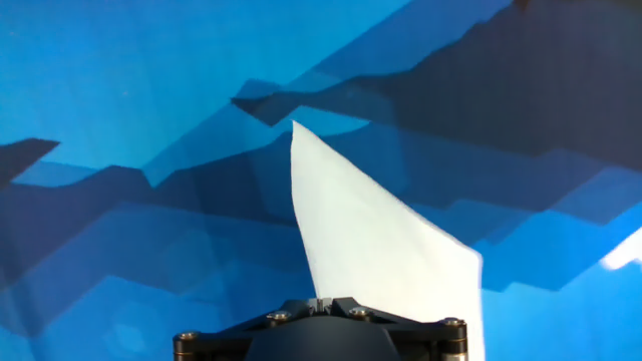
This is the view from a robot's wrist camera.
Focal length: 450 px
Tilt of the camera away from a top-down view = 11 deg
